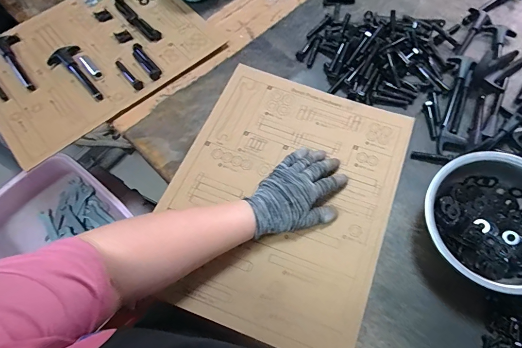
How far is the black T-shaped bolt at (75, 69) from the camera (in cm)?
53.5
